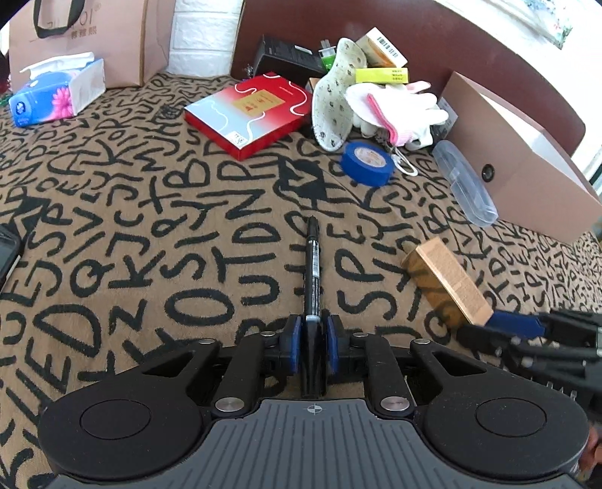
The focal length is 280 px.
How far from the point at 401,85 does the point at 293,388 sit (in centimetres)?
38.0

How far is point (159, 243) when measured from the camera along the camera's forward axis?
0.177 m

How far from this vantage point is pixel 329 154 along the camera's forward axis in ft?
0.965

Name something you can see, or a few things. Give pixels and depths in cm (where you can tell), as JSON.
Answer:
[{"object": "black marker pen", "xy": [312, 263], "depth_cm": 18.3}, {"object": "gold box", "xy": [444, 280], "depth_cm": 19.0}, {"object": "tissue pack", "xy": [56, 92]}]

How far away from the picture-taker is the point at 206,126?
25.2cm

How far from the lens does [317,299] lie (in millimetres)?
162

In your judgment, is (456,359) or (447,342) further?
(447,342)

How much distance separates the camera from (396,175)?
1.011 ft

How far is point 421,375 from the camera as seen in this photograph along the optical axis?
7.8cm

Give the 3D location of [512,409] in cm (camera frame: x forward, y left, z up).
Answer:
(4.8, -5.0, -3.8)

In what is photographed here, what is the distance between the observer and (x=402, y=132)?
0.281 meters

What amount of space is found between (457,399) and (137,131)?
1.122ft

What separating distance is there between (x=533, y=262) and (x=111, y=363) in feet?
1.490

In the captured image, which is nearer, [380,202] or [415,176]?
[380,202]

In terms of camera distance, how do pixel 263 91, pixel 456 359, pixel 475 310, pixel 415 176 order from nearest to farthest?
pixel 456 359 → pixel 475 310 → pixel 263 91 → pixel 415 176

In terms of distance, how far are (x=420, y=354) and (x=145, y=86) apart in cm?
46.3

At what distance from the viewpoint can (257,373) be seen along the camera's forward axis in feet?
0.244

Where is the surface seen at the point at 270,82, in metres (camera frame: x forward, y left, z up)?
(0.302, 0.052, 0.217)
